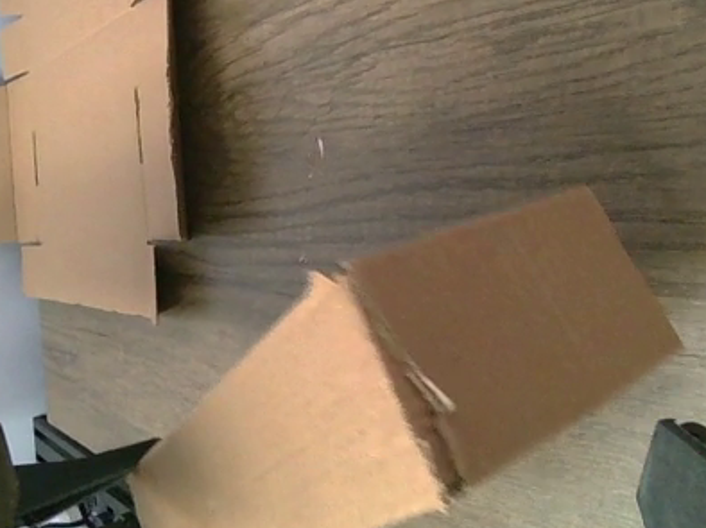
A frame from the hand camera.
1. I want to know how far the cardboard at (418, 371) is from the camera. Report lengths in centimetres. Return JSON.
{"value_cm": 13.3}
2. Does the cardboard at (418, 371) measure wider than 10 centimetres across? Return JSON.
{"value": false}
